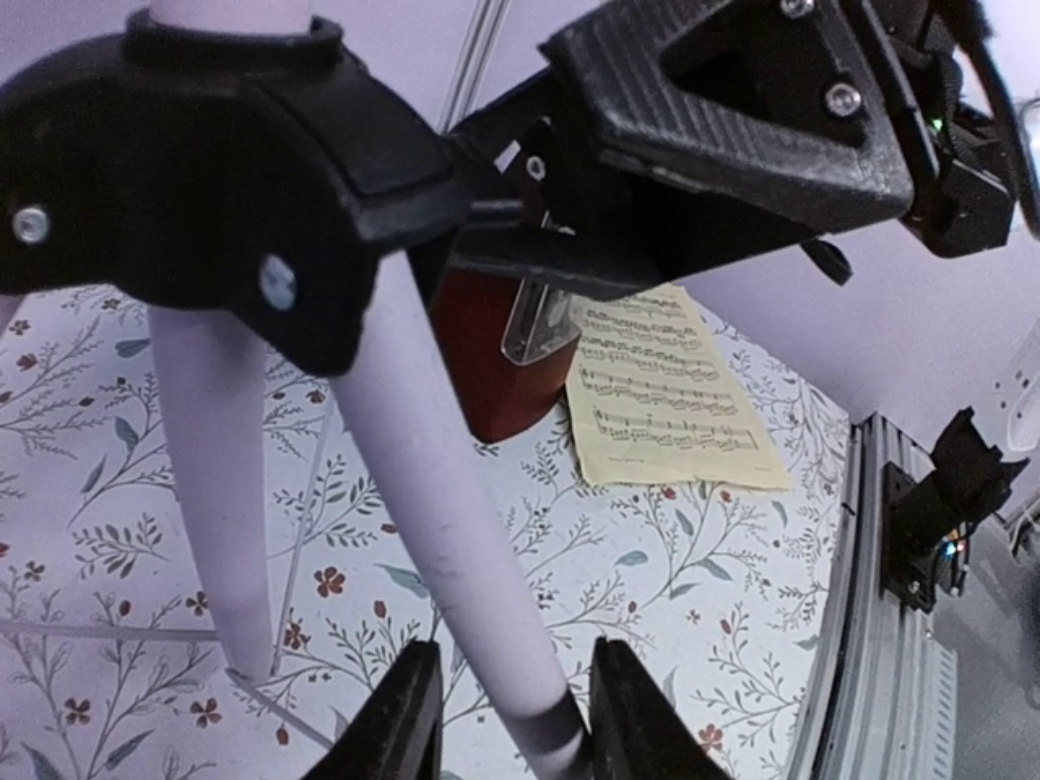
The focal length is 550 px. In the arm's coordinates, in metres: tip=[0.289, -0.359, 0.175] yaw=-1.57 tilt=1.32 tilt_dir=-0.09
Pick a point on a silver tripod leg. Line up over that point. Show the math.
Silver tripod leg: pixel (431, 488)
Where the gripper would land: (388, 776)
Gap right in the picture ≈ -0.025 m (measured parallel to the ground, though from here the point appears right of the landing spot)
Gap up in the picture ≈ 0.002 m
Picture right, in the arm's axes = (cos(yaw), sin(yaw)) = (cos(-1.57), sin(-1.57)) = (0.001, -1.000)
Picture up, in the arm's axes = (-sin(yaw), cos(yaw)) = (1.000, 0.001)
Move = gap right * picture right + gap up * picture up = -0.025 * (0.001, -1.000) + 0.002 * (1.000, 0.001) = (0.002, 0.025) m
New position = tip + move = (0.289, -0.359) + (0.002, 0.025) = (0.291, -0.334) m
Length of the move = sqrt(0.002^2 + 0.025^2) = 0.025 m
Lined up before moving (within 0.02 m)? 0.025 >= 0.02, so no
